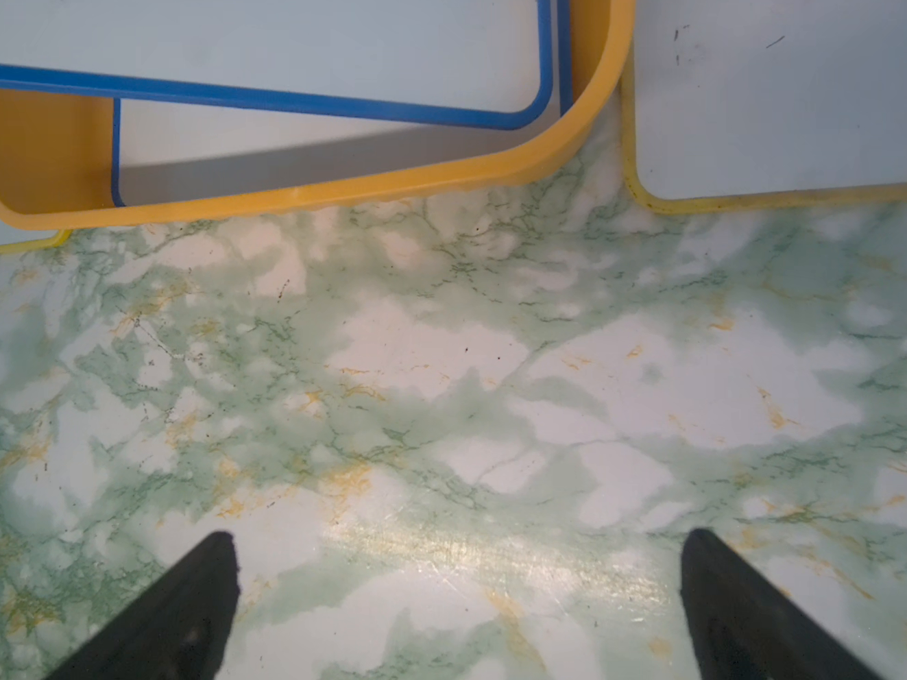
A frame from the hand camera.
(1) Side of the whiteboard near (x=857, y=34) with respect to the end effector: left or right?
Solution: Right
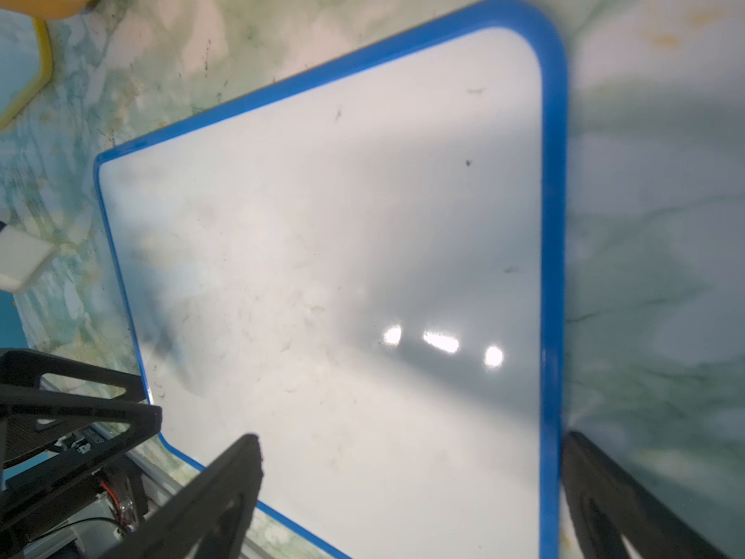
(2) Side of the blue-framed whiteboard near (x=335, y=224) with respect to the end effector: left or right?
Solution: Left
